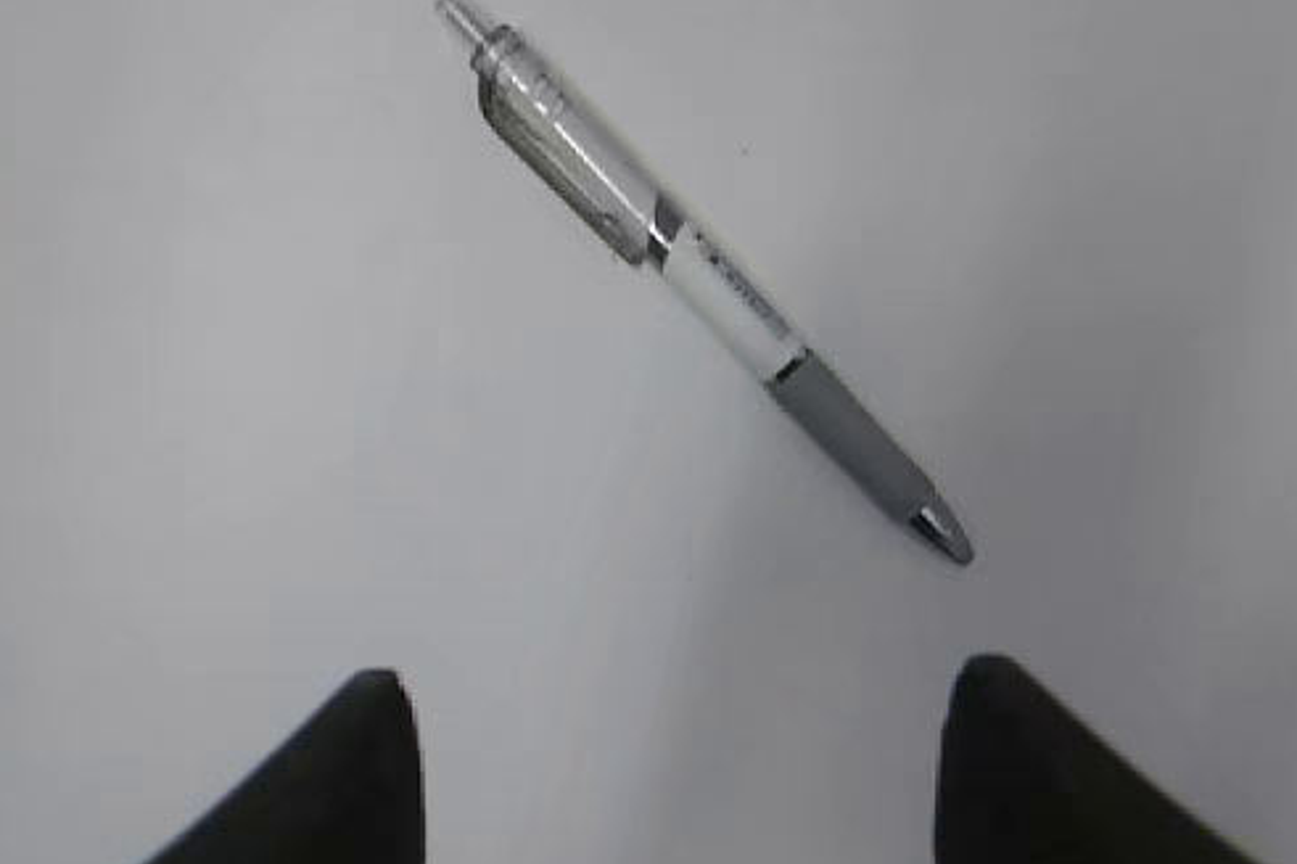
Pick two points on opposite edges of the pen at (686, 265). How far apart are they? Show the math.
Actual size ≈ 14.8 cm
Edge pixels: (437, 8), (970, 558)
Apparent size = √((970 − 437)² + (558 − 8)²) = 766 px
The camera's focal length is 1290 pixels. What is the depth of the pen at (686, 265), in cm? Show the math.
Depth = focal length × actual size ÷ apparent size = 1290 × 14.8 ÷ 766 = 24.9 cm
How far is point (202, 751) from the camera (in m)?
0.26
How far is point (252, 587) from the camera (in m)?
0.26
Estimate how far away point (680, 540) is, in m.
0.26
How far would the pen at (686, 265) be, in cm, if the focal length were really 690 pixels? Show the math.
Depth = focal length × actual size ÷ apparent size = 690 × 14.8 ÷ 766 = 13.3 cm
